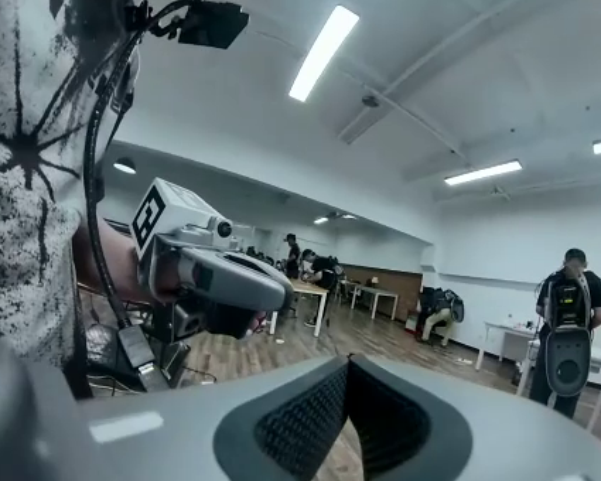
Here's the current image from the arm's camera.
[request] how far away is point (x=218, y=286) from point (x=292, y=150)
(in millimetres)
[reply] ~3579 mm.
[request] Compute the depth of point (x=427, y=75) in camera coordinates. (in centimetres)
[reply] ~184.2 cm.
